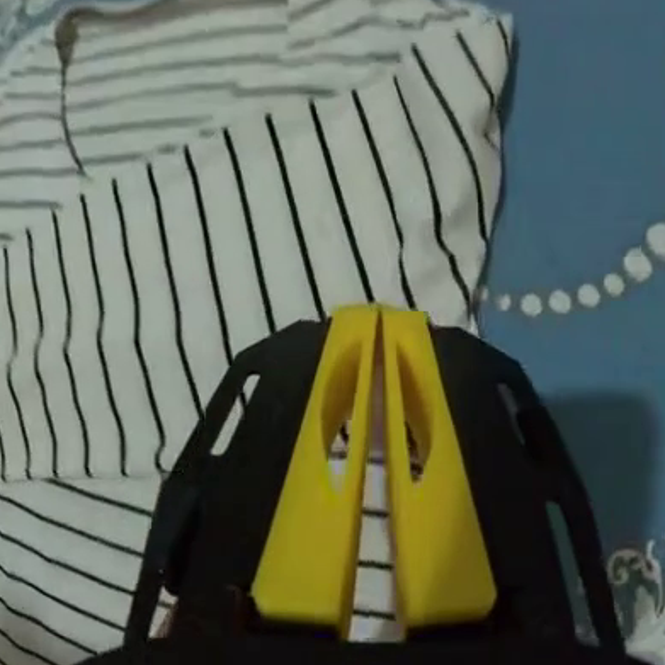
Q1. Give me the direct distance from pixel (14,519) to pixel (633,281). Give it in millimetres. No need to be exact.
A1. Approx. 479 millimetres

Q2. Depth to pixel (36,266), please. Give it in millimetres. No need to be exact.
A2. Approx. 352 millimetres

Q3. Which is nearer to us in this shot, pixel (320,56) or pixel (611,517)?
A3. Pixel (611,517)

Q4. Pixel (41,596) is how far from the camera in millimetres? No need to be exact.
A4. Approx. 301 millimetres

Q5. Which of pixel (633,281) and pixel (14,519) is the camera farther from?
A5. Pixel (14,519)

